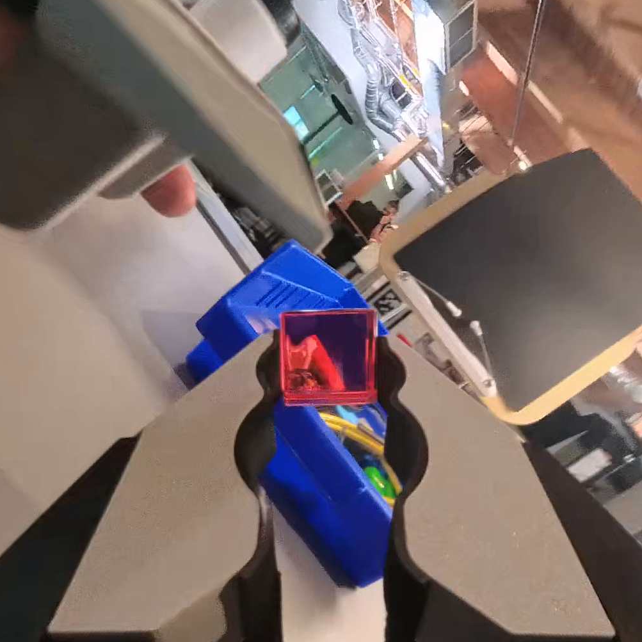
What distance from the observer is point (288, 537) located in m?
0.283

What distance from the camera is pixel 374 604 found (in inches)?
12.30

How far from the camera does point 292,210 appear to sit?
0.366ft

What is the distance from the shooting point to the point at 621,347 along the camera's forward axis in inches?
26.97

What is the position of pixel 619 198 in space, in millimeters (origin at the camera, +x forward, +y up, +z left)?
(831, 183, -474)

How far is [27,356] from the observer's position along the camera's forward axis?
21.1cm

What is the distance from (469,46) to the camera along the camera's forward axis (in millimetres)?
4770

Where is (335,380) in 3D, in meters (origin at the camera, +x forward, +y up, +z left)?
(0.138, -0.017, -0.005)

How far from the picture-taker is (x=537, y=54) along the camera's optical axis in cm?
476.1

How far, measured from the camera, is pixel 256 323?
39.3 centimetres

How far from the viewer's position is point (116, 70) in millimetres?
97
